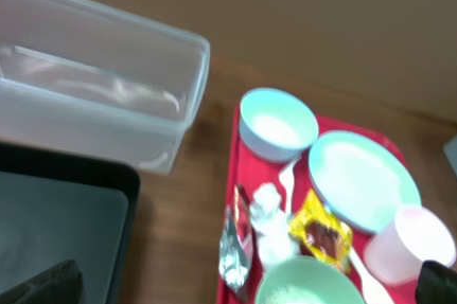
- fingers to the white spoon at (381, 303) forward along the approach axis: 8 in
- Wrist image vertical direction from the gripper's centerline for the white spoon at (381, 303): down
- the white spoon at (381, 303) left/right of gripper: right
